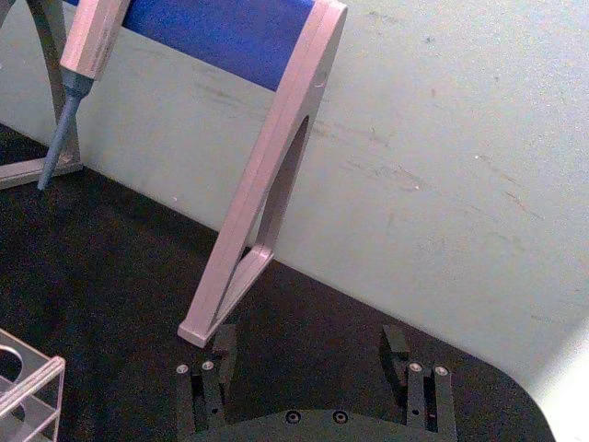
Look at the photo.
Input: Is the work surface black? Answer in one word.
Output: Yes
Input: Which is at less depth: the point at (268, 171) or the rack at pixel (37, 381)? Tell me briefly.
Output: the rack at pixel (37, 381)
Input: Give me the range from the camera to the point at (140, 180). Tell me briefly.
Output: Its depth is about 18.9 in.
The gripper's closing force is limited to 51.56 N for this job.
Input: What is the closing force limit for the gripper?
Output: 51.56 N
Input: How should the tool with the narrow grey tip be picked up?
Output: By its thicker body, keeping clear of the tip.
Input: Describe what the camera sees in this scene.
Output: A metal stand with slanted legs and a blue panel across its top stands on a black surface, in front of a scuffed pale grey wall. A pipette-like tool with a grey tip hangs at the upper left, and part of a rack with round holes shows at the lower left. Two dark gripper fingers reach in from the bottom edge.
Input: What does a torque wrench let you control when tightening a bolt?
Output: How much turning force is applied.
Input: What is the depth separation between the point at (317, 26) and the point at (365, 67), the farther of the two? Tell me briefly.
Output: Depth difference is 4.3 in.
